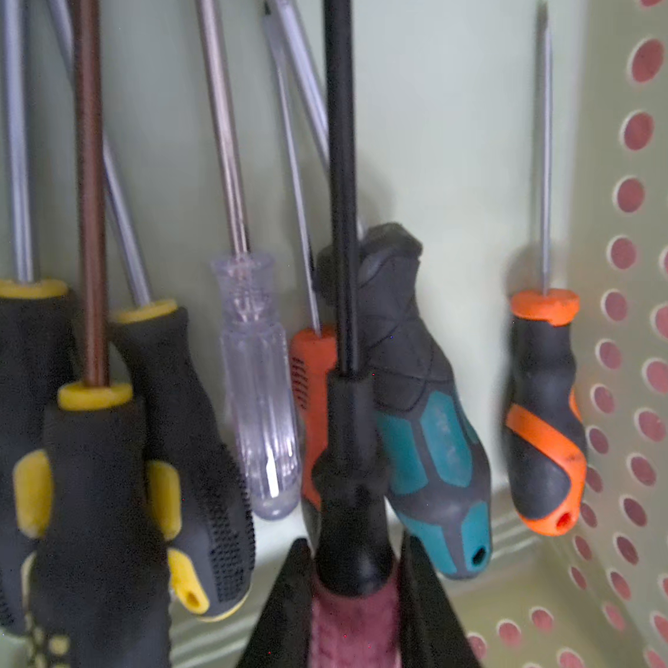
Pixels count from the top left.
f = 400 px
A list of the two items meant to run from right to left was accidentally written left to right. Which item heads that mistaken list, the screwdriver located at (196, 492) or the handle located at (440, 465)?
the screwdriver

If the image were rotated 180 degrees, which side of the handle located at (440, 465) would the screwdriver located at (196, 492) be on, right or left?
right

